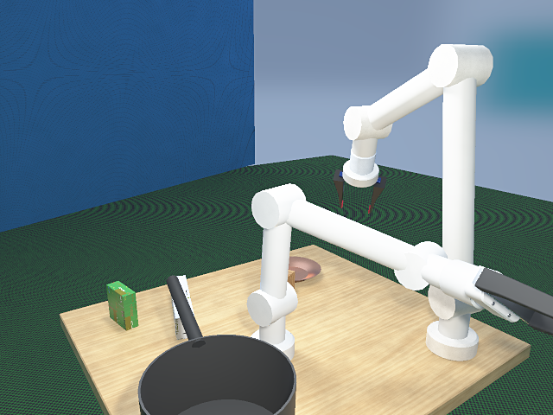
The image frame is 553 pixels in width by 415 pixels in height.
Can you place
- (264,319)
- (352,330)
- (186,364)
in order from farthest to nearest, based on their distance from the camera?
(352,330), (264,319), (186,364)

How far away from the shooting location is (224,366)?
68.9cm

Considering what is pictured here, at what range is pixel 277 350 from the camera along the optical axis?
0.640m

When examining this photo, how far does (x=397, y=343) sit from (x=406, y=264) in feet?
0.760

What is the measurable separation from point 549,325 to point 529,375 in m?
1.696

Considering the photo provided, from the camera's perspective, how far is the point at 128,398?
2.335 ft

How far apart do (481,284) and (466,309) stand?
27.8cm

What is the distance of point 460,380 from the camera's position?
755 millimetres

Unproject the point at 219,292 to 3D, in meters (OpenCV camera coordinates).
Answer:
(-0.131, 0.198, 1.053)

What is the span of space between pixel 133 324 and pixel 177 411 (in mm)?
280

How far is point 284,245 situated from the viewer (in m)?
0.736

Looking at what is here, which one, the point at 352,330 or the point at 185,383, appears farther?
the point at 352,330

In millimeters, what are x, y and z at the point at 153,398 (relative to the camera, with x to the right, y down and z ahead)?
(-167, 259, 617)

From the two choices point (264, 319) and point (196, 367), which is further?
point (264, 319)

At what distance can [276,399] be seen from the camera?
2.168 ft

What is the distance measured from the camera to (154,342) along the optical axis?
0.857 meters

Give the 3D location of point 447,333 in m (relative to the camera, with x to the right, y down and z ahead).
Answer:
(0.307, 0.226, 0.815)

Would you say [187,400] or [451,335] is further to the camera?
[451,335]

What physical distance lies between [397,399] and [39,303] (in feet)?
7.898

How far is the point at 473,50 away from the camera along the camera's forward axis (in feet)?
2.381

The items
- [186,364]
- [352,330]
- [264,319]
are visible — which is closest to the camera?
[186,364]

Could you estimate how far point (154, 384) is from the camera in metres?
0.617

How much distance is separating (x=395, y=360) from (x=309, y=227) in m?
0.304
